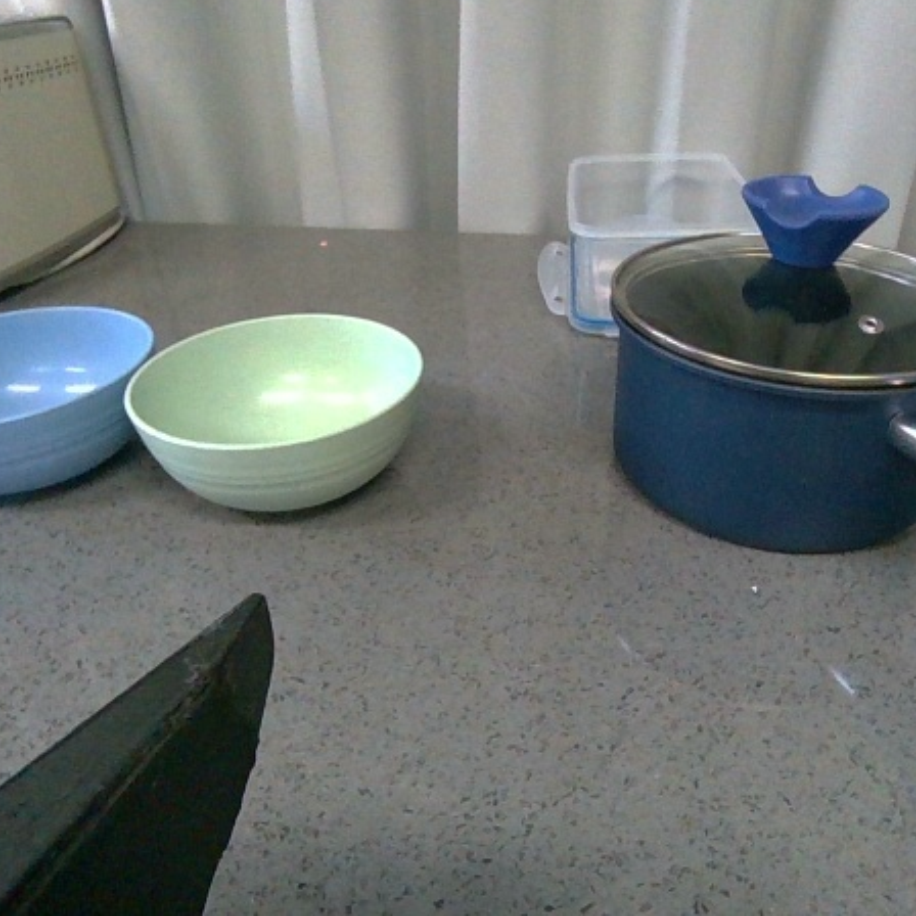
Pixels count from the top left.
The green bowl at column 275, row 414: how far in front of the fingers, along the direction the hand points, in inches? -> 11.9 in.
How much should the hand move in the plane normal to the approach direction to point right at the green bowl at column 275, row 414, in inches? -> Left: 5.5 in, down: 5.4 in.
